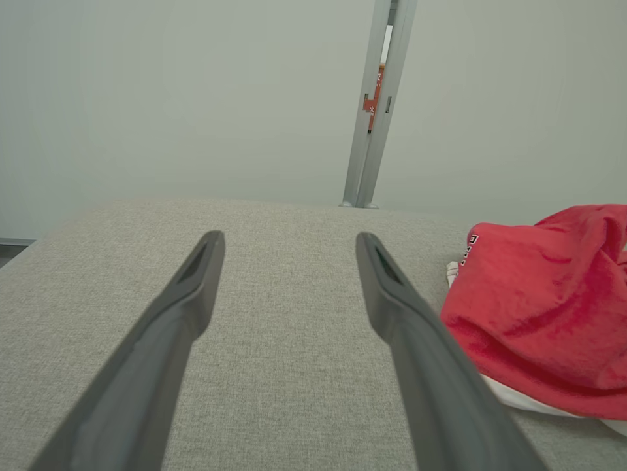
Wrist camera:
Prompt: Estimate the distance from the camera to the garment at pixel x=554, y=308.
Response: 224 mm

Prompt: What depth would a depth sensor at the camera report for the spot at x=118, y=286?
Response: 283 mm

Prompt: I want the one farther from the camera, the spot at x=112, y=309 or the spot at x=335, y=221.
Response: The spot at x=335, y=221

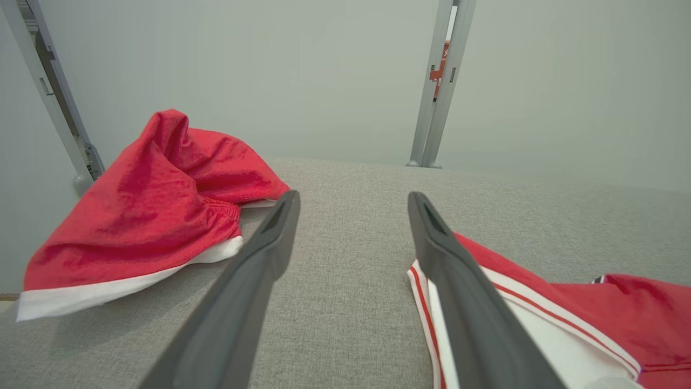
Prompt: Estimate the distance from the camera to the pale wall at pixel x=297, y=69.
Response: 662 mm

Prompt: What depth would a depth sensor at the camera report for the crumpled garment at pixel x=146, y=216?
Response: 194 mm

Prompt: I want the one farther from the camera, the spot at x=628, y=350 or the spot at x=459, y=208.
Response: The spot at x=459, y=208

